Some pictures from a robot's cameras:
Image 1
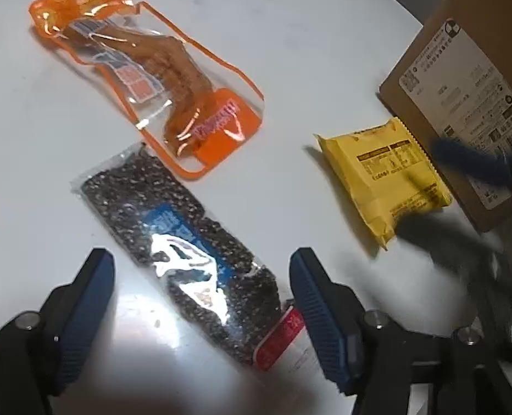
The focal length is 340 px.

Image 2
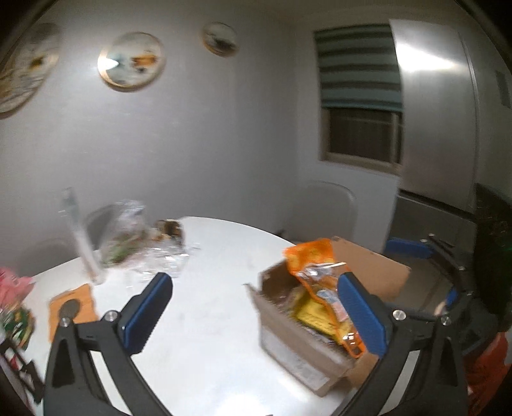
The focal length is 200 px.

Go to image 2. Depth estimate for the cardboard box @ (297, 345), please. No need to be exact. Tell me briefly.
Roughly 0.19 meters.

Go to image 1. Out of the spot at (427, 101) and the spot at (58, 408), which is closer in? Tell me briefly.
The spot at (58, 408) sits closer.

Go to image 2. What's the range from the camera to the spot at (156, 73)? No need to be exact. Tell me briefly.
0.81 meters, roughly.

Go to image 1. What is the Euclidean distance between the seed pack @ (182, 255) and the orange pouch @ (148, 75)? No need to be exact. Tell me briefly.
Around 0.11 meters, point to point.

